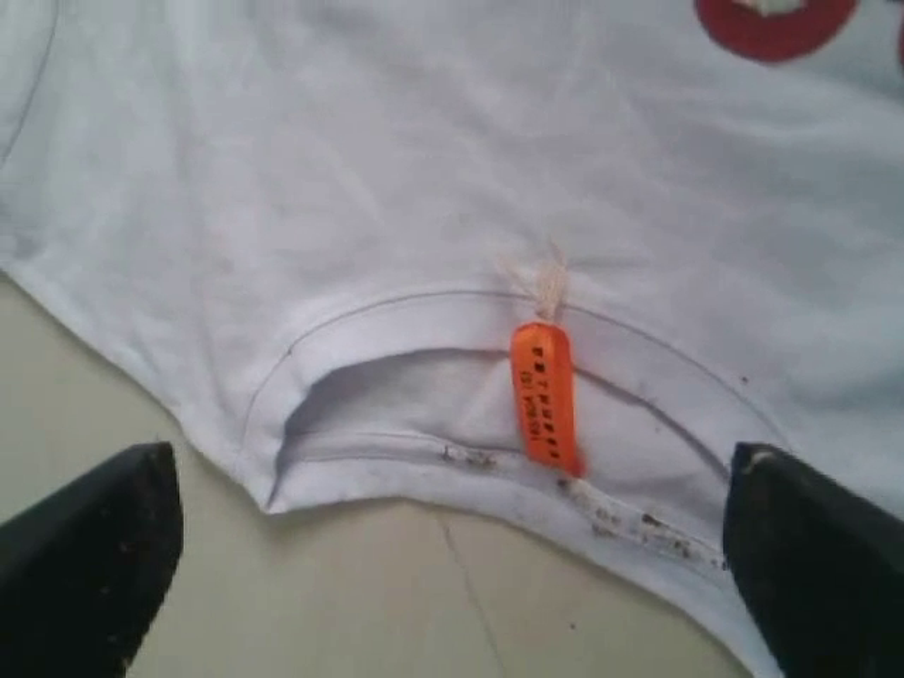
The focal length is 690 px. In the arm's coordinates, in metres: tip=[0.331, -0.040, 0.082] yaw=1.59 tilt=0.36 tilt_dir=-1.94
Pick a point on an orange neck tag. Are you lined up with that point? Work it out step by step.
Orange neck tag: pixel (547, 397)
Spot straight below the gripper: (554, 354)
Error right in the image ≈ -0.002 m
Error up in the image ≈ -0.014 m
Image right, in the arm's axes = (cos(yaw), sin(yaw)) = (cos(1.59), sin(1.59)) = (-0.019, 1.000)
Image up, in the arm's axes = (-sin(yaw), cos(yaw)) = (-1.000, -0.019)
Move = error right × image right + error up × image up = -0.002 × (-0.019, 1.000) + (-0.014) × (-1.000, -0.019) = (0.014, -0.002) m
Target = tip + move = (0.331, -0.040) + (0.014, -0.002) = (0.345, -0.042) m
Distance to move = √(0.014² + (-0.002)²) = 0.014 m
Lined up (within 0.02 m)? 0.014 < 0.02, so yes
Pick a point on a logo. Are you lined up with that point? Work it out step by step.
Logo: pixel (776, 21)
Spot straight below the gripper: (554, 354)
Error right in the image ≈ 0.050 m
Error up in the image ≈ 0.089 m
Image right, in the arm's axes = (cos(yaw), sin(yaw)) = (cos(1.59), sin(1.59)) = (-0.019, 1.000)
Image up, in the arm's axes = (-sin(yaw), cos(yaw)) = (-1.000, -0.019)
Move = error right × image right + error up × image up = 0.050 × (-0.019, 1.000) + 0.089 × (-1.000, -0.019) = (-0.090, 0.048) m
Target = tip + move = (0.331, -0.040) + (-0.090, 0.048) = (0.241, 0.008) m
Distance to move = √((-0.090)² + 0.048²) = 0.102 m
Lined up (within 0.02 m)? 0.102 ≥ 0.02, so no
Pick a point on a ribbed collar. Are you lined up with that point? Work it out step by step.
Ribbed collar: pixel (425, 452)
Spot straight below the gripper: (554, 354)
Error right in the image ≈ -0.046 m
Error up in the image ≈ -0.044 m
Image right, in the arm's axes = (cos(yaw), sin(yaw)) = (cos(1.59), sin(1.59)) = (-0.019, 1.000)
Image up, in the arm's axes = (-sin(yaw), cos(yaw)) = (-1.000, -0.019)
Move = error right × image right + error up × image up = -0.046 × (-0.019, 1.000) + (-0.044) × (-1.000, -0.019) = (0.045, -0.045) m
Target = tip + move = (0.331, -0.040) + (0.045, -0.045) = (0.376, -0.085) m
Distance to move = √(0.045² + (-0.045)²) = 0.064 m
Lined up (within 0.02 m)? 0.064 ≥ 0.02, so no
